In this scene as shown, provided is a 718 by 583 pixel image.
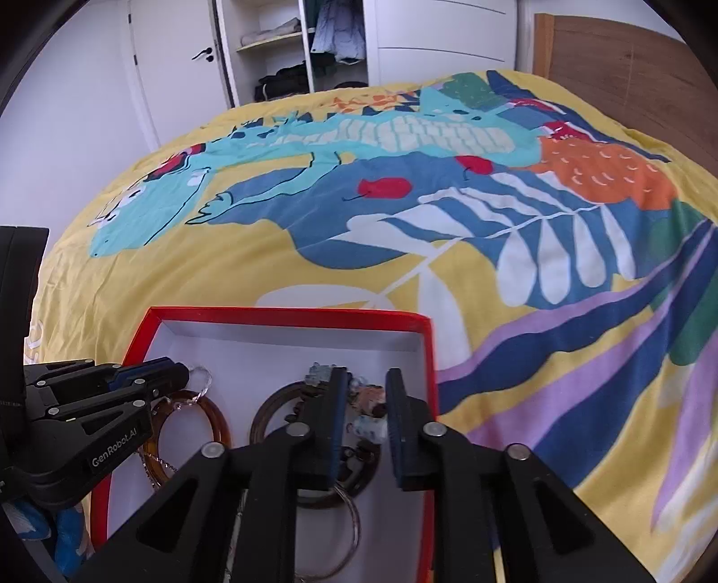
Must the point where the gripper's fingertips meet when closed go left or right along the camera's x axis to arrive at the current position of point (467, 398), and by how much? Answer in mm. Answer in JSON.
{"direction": "right", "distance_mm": 58}

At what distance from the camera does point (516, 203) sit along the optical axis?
256 mm

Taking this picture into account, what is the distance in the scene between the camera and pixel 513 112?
0.427 metres

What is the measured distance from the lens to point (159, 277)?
0.773ft

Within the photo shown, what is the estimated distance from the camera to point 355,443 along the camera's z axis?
0.135 metres

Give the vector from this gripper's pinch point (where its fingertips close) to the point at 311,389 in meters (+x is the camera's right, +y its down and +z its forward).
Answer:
(-0.032, 0.011, 0.021)

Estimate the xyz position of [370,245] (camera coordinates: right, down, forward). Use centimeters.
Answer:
(0.4, -4.7, 21.3)

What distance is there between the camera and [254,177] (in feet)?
1.132

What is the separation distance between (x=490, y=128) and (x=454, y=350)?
494 mm

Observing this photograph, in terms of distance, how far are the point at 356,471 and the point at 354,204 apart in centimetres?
24.1

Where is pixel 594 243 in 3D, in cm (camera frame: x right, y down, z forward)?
(23.6, -6.5, 20.6)

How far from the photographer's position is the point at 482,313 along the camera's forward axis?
175 millimetres

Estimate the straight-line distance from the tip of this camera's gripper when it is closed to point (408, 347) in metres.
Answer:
0.042

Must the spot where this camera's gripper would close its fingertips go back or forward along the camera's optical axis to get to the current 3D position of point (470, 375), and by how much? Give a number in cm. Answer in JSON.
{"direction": "forward", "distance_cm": 2.5}

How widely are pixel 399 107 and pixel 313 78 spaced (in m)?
0.895

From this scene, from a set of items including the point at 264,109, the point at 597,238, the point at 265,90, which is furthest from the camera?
the point at 265,90

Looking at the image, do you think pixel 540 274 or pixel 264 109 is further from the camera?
pixel 264 109

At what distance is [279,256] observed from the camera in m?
0.226

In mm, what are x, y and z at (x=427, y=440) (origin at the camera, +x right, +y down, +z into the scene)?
(18, 38, 71)

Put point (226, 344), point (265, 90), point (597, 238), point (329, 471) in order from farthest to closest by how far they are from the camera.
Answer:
point (265, 90) → point (597, 238) → point (226, 344) → point (329, 471)

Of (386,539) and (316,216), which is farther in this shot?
(316,216)

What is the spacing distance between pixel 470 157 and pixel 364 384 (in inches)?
13.48

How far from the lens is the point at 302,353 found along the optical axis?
0.563 feet

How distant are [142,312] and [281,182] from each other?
0.231 metres

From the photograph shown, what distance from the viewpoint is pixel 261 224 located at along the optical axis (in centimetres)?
26.2

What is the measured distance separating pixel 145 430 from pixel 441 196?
304 mm

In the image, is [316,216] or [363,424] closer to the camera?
[363,424]
